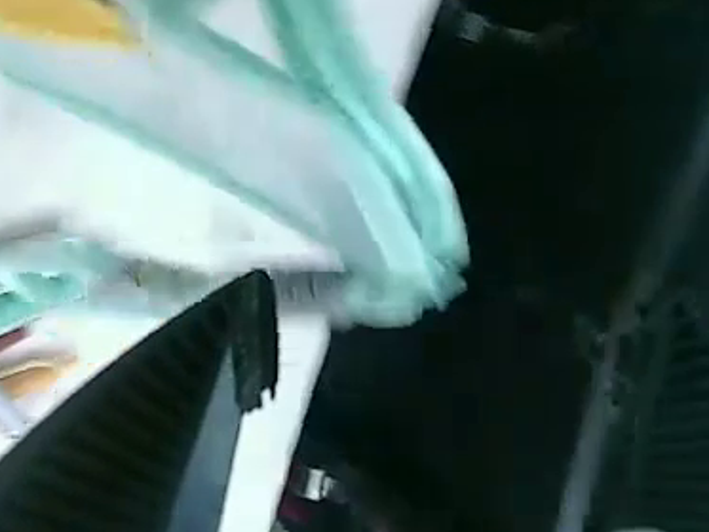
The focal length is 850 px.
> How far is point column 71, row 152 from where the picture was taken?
approx. 0.368 meters
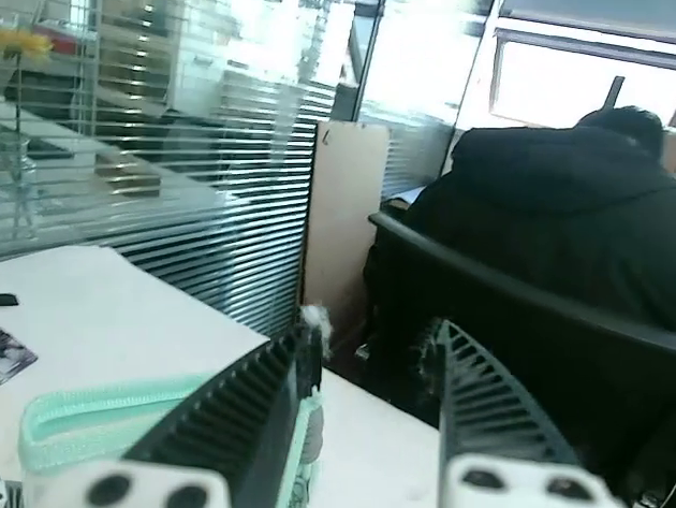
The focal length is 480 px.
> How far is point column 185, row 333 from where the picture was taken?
approx. 0.631 meters
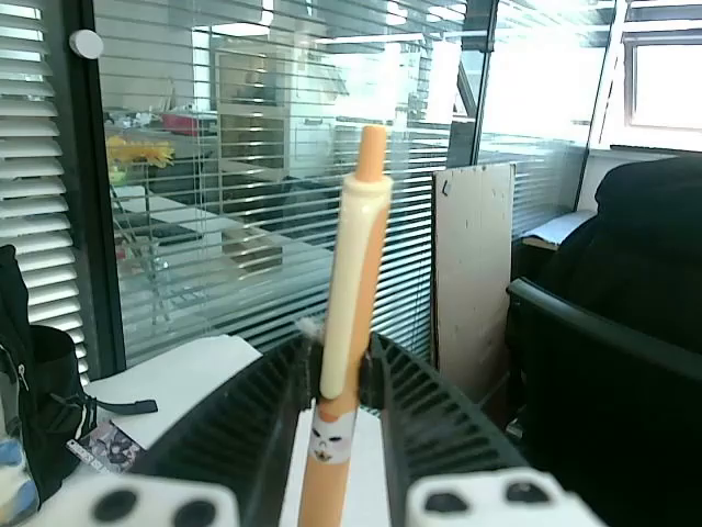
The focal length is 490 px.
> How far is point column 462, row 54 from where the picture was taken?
approx. 1.167 meters
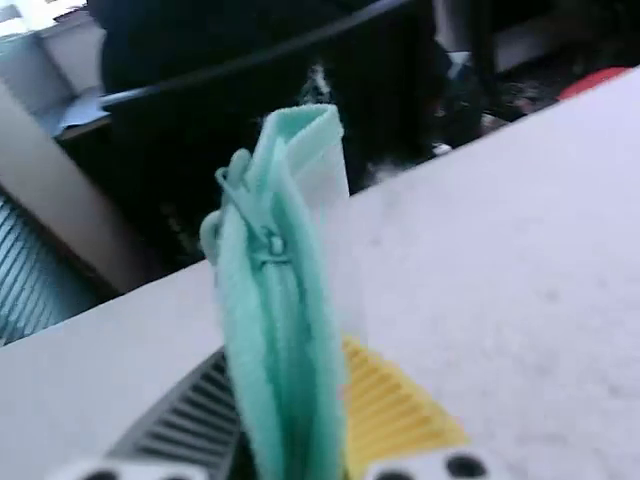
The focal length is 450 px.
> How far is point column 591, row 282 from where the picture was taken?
approx. 0.339 meters
